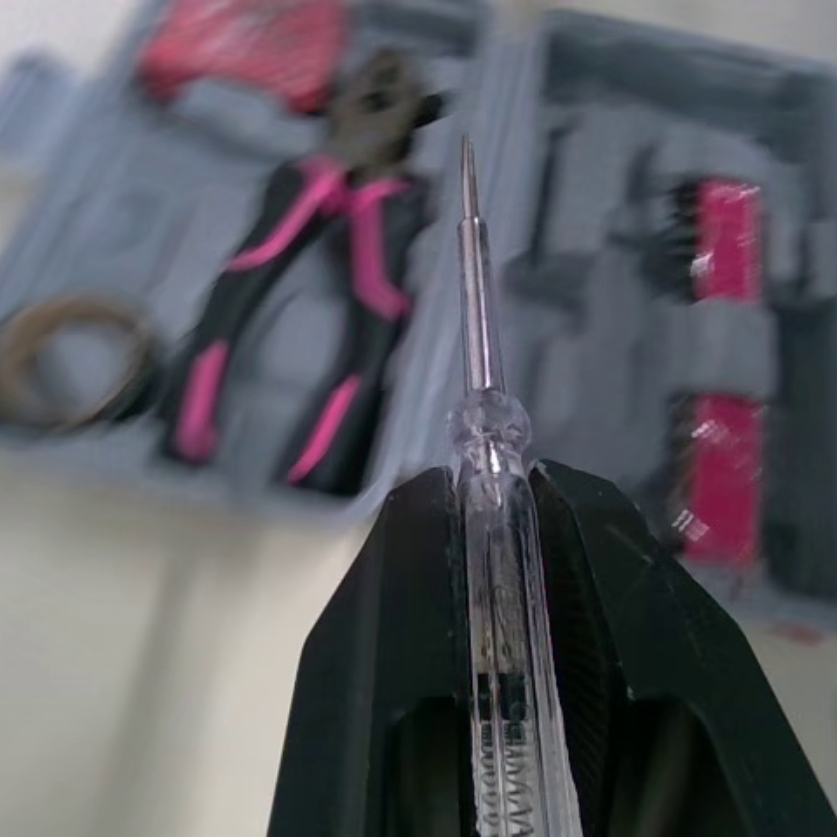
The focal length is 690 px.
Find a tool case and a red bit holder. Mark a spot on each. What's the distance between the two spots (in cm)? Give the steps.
Tool case: pixel (150, 183), depth ≈ 19.7 cm
Red bit holder: pixel (278, 47), depth ≈ 21.6 cm
Gap across the image ≈ 6.0 cm
Depth gap = 21.6 - 19.7 = 1.9 cm
Straight-line distance = sqrt(gap across the image^2 + depth gap^2) = sqrt(6.0^2 + 1.9^2) = 6.3 cm
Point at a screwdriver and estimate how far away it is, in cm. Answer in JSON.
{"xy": [525, 794], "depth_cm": 7.0}
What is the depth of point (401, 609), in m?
0.07
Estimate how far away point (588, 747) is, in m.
0.07
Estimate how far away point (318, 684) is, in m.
0.06
